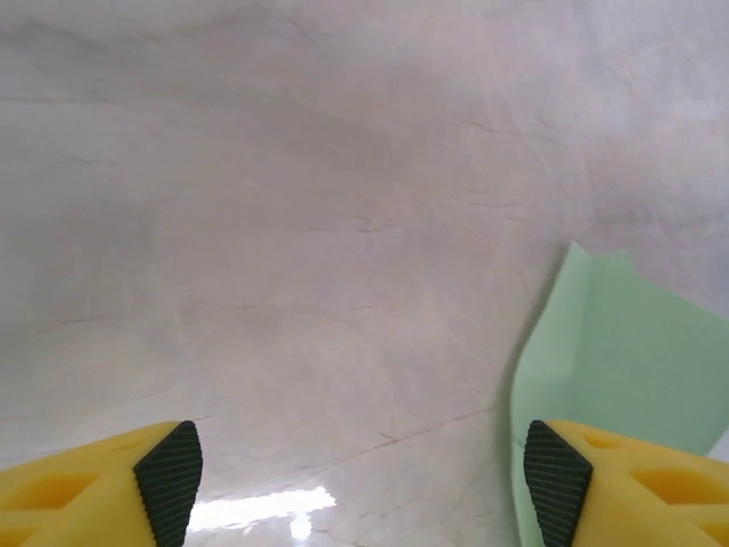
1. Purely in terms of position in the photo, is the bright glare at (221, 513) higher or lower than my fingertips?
Lower.
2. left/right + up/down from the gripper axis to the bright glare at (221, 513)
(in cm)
Left 4.4 cm; down 5.6 cm.
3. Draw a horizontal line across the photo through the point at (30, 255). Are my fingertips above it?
No.
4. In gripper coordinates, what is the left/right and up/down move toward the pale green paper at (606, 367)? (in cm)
Right 12.6 cm; down 6.9 cm.
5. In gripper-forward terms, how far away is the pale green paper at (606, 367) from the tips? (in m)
~0.114 m.
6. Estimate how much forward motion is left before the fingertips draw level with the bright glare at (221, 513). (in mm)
~24 mm.
